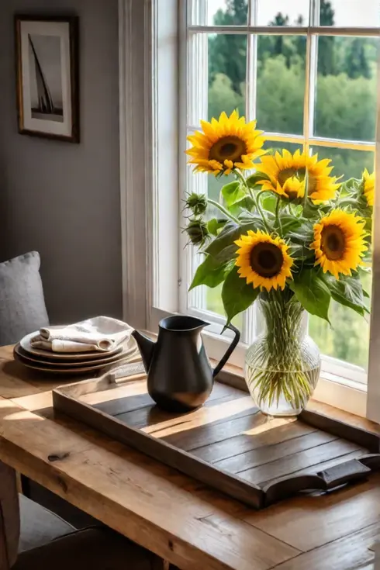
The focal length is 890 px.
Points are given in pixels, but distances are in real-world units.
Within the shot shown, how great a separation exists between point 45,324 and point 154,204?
586 mm

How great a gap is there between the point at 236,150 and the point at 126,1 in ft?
3.11

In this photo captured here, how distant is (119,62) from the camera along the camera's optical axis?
2662 mm

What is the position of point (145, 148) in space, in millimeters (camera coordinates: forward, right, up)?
(2605, -131, 401)

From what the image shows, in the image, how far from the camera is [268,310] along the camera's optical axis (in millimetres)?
1840

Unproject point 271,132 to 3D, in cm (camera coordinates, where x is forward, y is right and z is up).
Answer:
(234, 21, 40)

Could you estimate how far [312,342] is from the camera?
1.89 m

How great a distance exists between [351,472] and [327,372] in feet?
1.86

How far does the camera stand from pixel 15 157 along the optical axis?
333cm

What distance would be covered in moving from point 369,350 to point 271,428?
0.27m

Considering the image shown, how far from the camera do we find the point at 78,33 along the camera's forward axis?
2.87 metres

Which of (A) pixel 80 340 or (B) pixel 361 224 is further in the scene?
(A) pixel 80 340

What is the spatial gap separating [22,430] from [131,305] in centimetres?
90

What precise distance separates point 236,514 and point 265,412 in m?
0.42

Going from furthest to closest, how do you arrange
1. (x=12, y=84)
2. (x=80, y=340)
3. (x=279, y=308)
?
(x=12, y=84) → (x=80, y=340) → (x=279, y=308)

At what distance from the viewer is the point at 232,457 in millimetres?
1729

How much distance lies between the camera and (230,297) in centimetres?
180

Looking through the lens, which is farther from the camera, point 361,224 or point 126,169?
point 126,169

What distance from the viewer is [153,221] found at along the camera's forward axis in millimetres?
2631

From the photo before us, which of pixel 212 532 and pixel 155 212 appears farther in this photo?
pixel 155 212

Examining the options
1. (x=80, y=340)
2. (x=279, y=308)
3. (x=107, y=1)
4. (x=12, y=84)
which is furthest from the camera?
(x=12, y=84)

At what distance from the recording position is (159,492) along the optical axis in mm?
1619

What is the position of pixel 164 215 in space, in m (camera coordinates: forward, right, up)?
(2.65, -0.08, 0.21)
